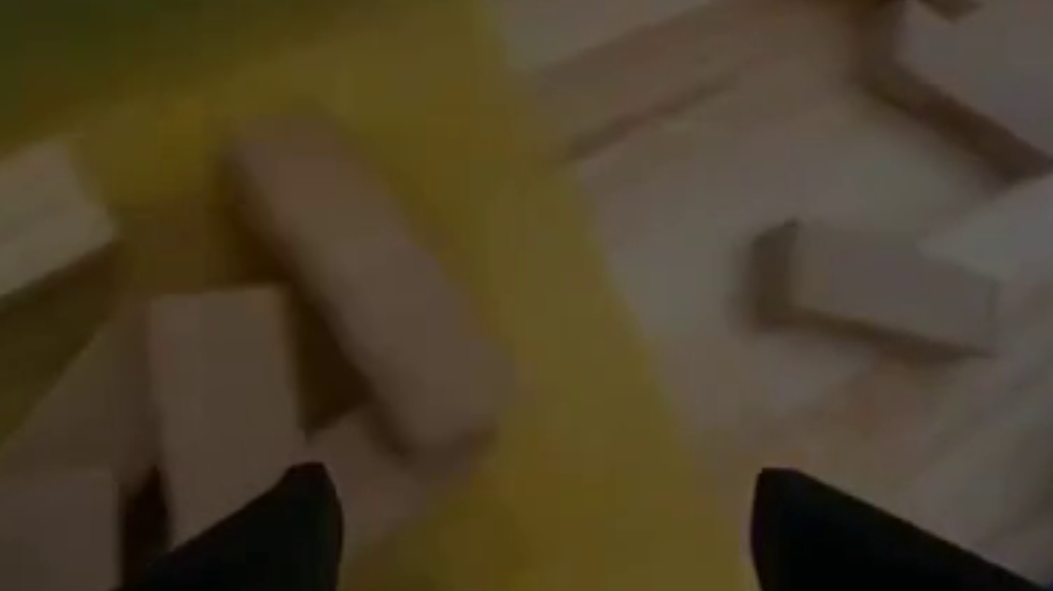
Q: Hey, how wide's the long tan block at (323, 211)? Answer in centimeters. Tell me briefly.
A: For the long tan block at (323, 211), the width is 2.4 cm.
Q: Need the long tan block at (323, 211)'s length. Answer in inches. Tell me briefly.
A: The longest visible dimension of the long tan block at (323, 211) is 3.2 in.
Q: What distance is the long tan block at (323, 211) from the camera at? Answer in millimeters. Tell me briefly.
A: The camera is separated from the long tan block at (323, 211) by 186 mm.
